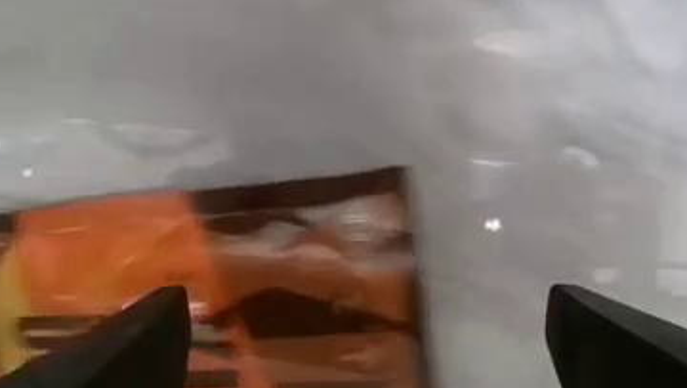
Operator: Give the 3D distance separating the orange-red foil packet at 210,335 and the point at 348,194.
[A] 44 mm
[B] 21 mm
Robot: A
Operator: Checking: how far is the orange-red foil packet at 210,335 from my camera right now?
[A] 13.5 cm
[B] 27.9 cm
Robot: A
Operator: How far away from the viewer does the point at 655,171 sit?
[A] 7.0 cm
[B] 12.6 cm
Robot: B
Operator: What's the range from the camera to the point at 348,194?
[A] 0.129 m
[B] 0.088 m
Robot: A
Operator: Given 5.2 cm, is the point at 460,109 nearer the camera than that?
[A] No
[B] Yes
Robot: A
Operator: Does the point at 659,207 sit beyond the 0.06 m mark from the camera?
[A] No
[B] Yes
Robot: B
